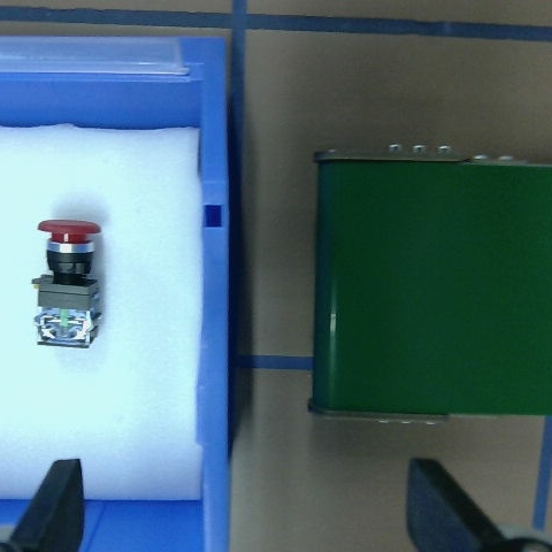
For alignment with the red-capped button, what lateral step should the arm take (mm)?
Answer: Left 100 mm
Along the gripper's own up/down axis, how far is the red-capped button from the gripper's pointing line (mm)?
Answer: Up 67 mm
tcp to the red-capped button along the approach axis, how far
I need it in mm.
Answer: 169 mm
